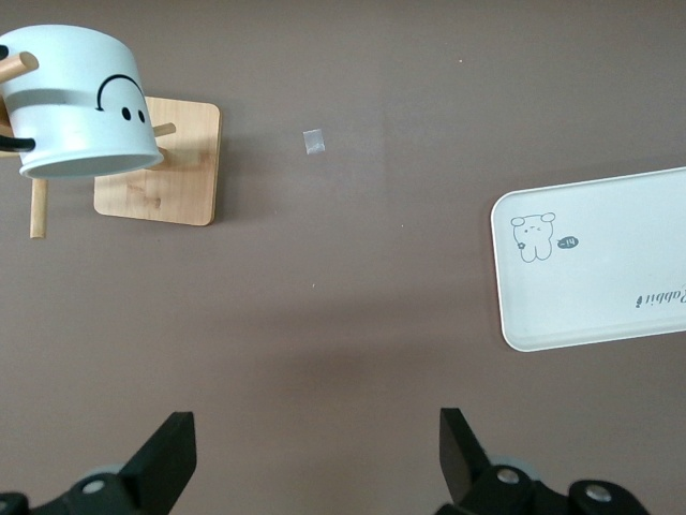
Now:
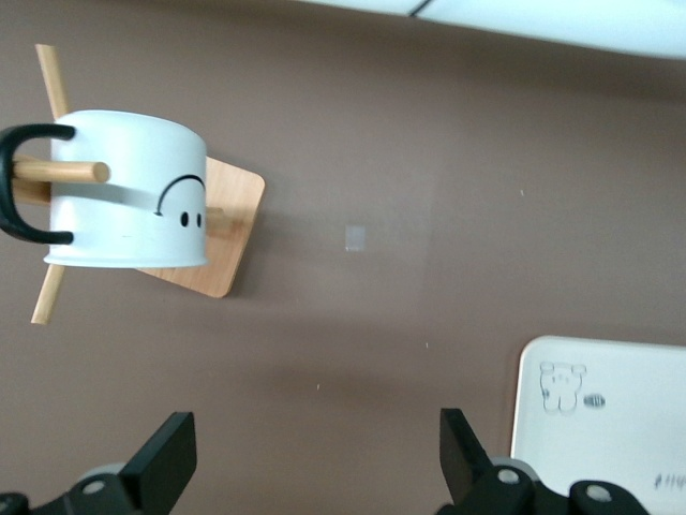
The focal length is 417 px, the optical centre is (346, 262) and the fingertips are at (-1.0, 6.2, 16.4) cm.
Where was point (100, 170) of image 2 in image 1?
[26, 57]
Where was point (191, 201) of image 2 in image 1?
[128, 98]
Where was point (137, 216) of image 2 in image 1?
[82, 113]
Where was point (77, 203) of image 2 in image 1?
[29, 111]
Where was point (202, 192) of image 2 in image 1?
[137, 92]
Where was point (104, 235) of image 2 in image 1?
[58, 134]
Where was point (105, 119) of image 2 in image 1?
[29, 33]
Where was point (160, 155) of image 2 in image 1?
[87, 58]
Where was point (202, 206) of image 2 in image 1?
[140, 105]
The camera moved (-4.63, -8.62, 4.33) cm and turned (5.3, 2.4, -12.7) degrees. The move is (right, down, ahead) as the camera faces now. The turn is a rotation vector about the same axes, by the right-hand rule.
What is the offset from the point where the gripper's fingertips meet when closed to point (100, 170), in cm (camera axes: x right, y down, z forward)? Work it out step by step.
Match in image 1: (26, 57)
Lens distortion: small
Without the rotation = (26, 57) rotated by (-5.3, -2.4, 12.7) degrees = (62, 32)
Parallax in y = 32 - 170 = -138 px
Pixels from centre = 32 - 262 = -230 px
Depth = (focal length * move down - pixels from centre * move ahead) / parallax = (417 * (-8.62) - (-230) * 4.33) / (-138) = (-3594.54 - (-995.9)) / (-138) = -2598.64 / (-138) = 18.8 cm
Right of the camera = (x - centre x) * depth / focal length = (100 - 346) * 18.8 / 417 = -11.1 cm
Down from the camera = (y - centre y) * depth / focal length = (170 - 262) * 18.8 / 417 = -4.1 cm
Offset = (right, down, depth) - fingertips = (-11.1, -4.1, 18.8) - (-1.0, 6.2, 16.4) = (-10.1, -10.3, 2.4) cm
Between the fingers? no
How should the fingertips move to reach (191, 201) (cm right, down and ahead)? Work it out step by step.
Match in image 1: (128, 98)
Lens distortion: small
Without the rotation = (128, 98) rotated by (-5.3, -2.4, 12.7) degrees = (151, 93)
Parallax in y = 93 - 201 = -108 px
Pixels from centre = 93 - 262 = -169 px
Depth = (focal length * move down - pixels from centre * move ahead) / parallax = (417 * (-8.62) - (-169) * 4.33) / (-108) = (-3594.54 - (-731.77)) / (-108) = -2862.77 / (-108) = 26.5 cm
Right of the camera = (x - centre x) * depth / focal length = (191 - 346) * 26.5 / 417 = -9.9 cm
Down from the camera = (y - centre y) * depth / focal length = (201 - 262) * 26.5 / 417 = -3.9 cm
Offset = (right, down, depth) - fingertips = (-9.9, -3.9, 26.5) - (-1.0, 6.2, 16.4) = (-8.9, -10.1, 10.1) cm
Between the fingers? no
